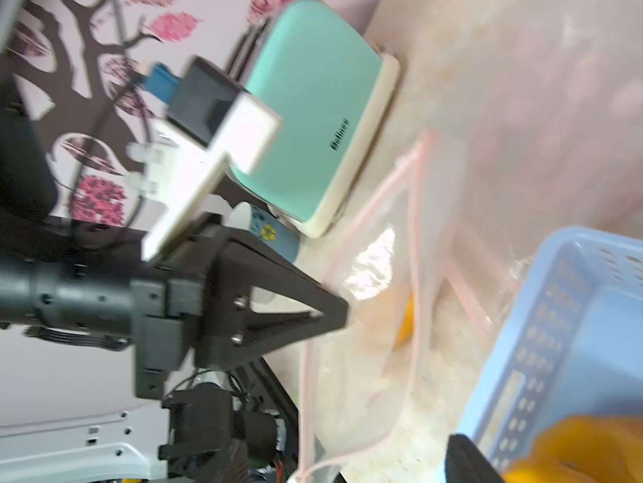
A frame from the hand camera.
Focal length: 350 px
Q1. is the surface at (166, 369) further away than 7.9 cm from cam
(yes/no)
A1. yes

Q2. Give me the range from the camera to the surface at (95, 473). Use centimeters.
A2. about 34.8 cm

Q3. If I'm looking through this camera, how far away is the surface at (189, 150)? Use centimeters.
A3. about 16.9 cm

